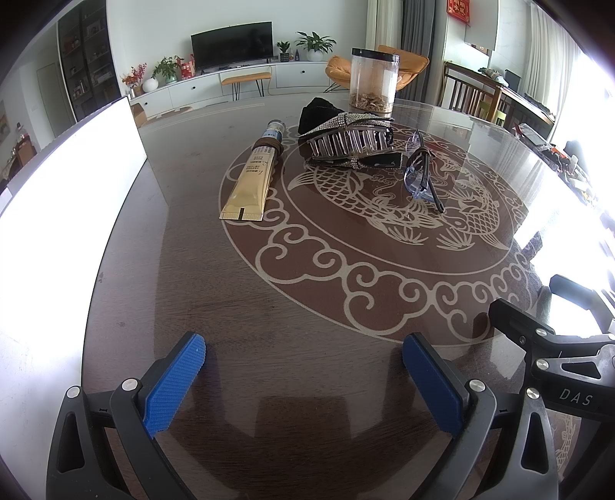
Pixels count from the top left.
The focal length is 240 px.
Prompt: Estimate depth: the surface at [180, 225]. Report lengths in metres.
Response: 0.170 metres

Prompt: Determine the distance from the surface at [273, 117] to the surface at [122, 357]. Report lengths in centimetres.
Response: 35.7 centimetres

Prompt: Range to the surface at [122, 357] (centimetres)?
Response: 10.6 centimetres

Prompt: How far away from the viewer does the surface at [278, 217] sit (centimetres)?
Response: 17.2 centimetres

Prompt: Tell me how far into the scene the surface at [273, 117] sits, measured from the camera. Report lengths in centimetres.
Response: 31.1 centimetres

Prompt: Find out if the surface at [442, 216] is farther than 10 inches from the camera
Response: no

